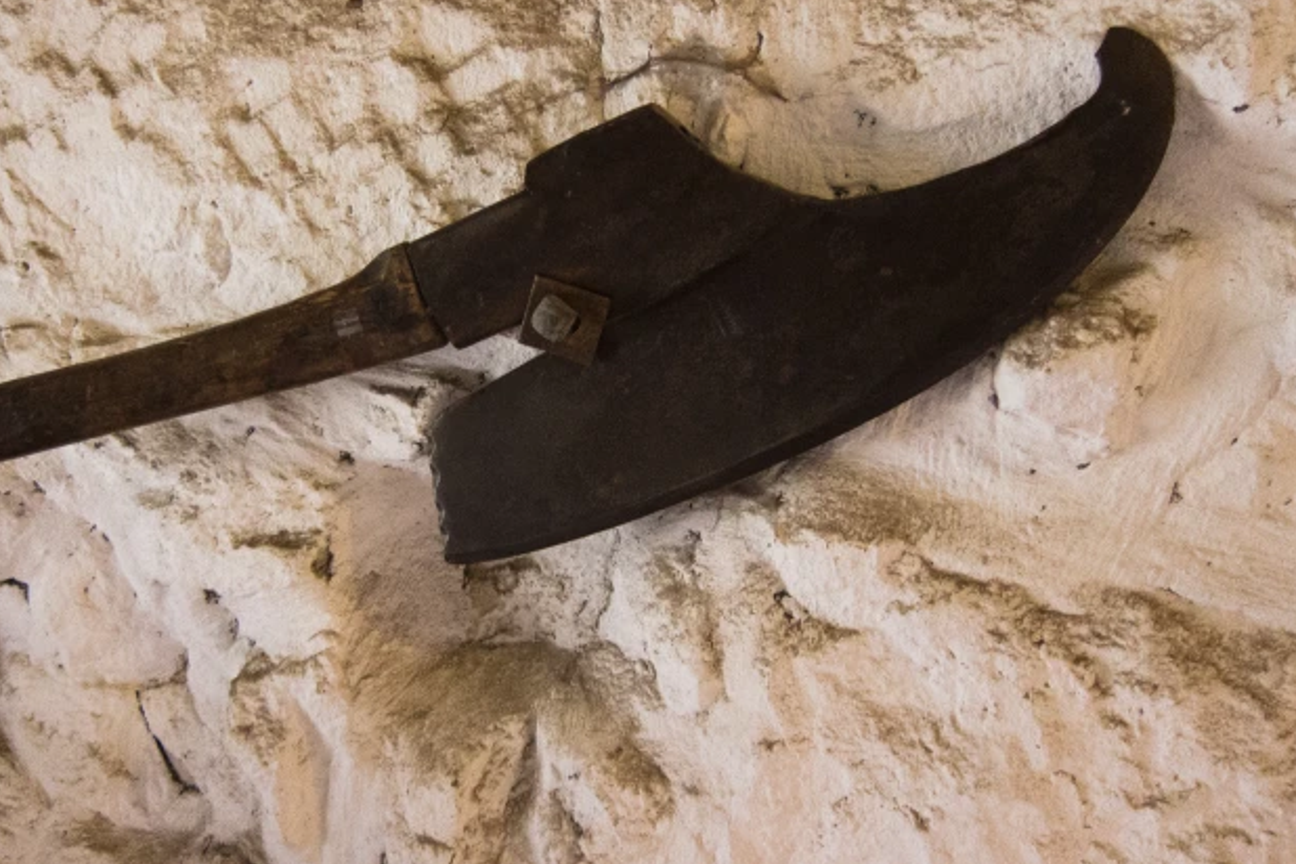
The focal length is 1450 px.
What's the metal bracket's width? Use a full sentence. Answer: Measured across, the metal bracket comes to 3.6 centimeters.
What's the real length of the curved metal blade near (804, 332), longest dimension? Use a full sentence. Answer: The maximum extent of the curved metal blade near (804, 332) is roughly 37.1 centimeters.
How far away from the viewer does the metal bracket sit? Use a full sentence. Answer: The estimated depth of the metal bracket from the camera is 65.8 centimeters.
